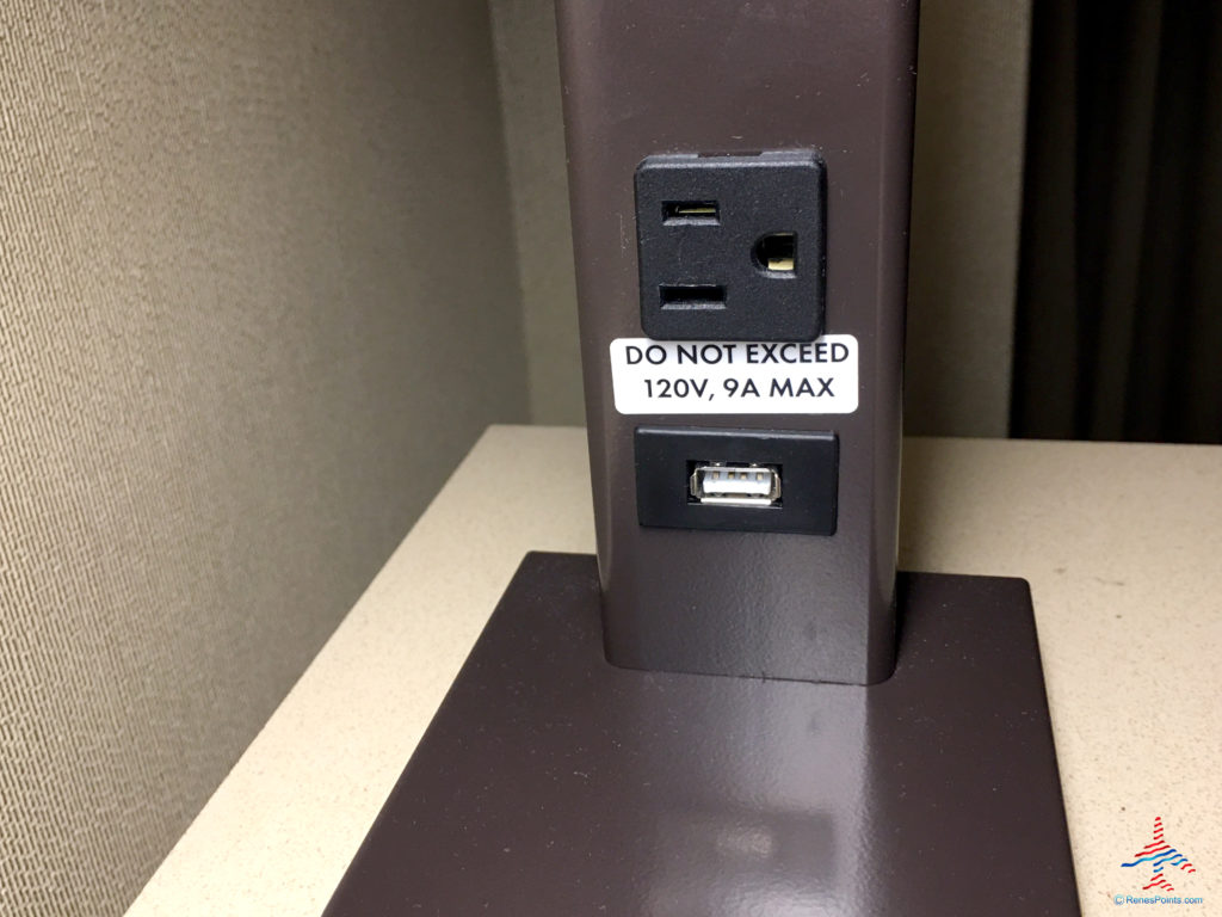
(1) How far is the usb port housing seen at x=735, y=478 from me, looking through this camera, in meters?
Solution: 0.267 meters.
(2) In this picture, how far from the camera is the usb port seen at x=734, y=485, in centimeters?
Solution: 26.7 centimeters.
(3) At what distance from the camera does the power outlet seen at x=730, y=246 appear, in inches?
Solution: 9.7 inches.
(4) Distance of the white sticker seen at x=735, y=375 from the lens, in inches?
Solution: 10.2 inches.
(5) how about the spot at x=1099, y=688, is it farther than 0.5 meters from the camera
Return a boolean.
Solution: False
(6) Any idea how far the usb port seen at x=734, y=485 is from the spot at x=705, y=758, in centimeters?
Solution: 4.2 centimeters.
